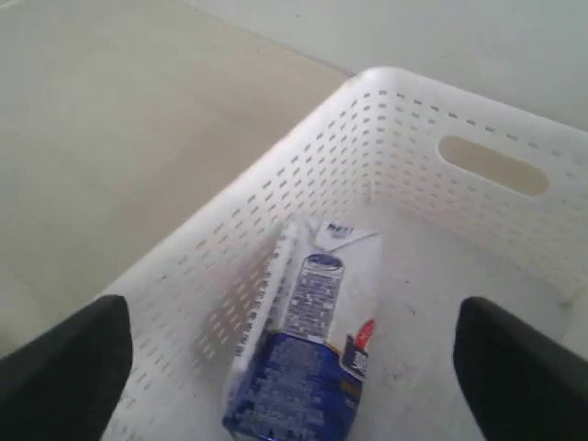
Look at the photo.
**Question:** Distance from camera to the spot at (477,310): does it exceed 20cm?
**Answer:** no

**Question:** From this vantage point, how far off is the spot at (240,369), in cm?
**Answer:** ~18.1cm

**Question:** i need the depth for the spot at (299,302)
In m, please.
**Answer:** ~0.197m

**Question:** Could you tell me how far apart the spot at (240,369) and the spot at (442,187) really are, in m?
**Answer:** ~0.143m

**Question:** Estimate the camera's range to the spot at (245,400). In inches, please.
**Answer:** ~6.8in

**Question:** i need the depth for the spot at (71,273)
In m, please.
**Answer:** ~0.288m

